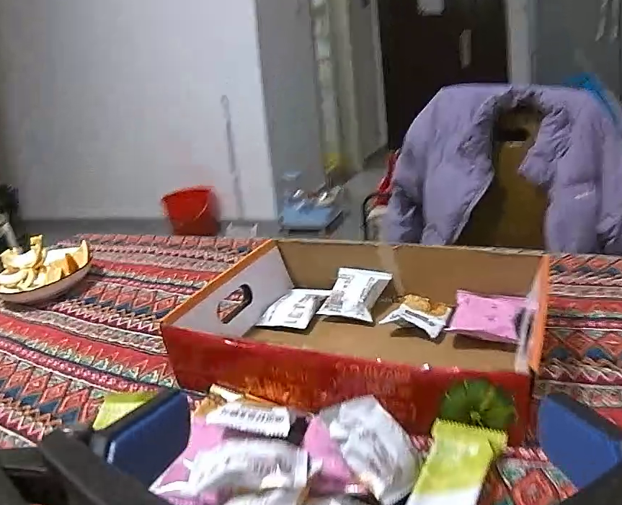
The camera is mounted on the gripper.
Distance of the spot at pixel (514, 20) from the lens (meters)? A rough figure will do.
Around 4.1 metres.
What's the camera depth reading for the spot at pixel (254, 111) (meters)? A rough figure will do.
It's about 2.9 metres away.
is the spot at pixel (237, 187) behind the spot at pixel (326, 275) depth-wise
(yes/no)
Yes.
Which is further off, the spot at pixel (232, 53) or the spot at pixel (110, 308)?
That's the spot at pixel (232, 53).
